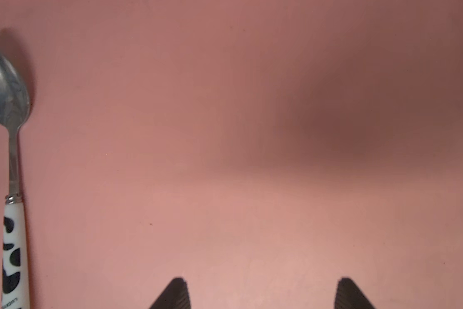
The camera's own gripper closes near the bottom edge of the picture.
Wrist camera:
gripper tip distance to the pink tray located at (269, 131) - 9.6 cm.
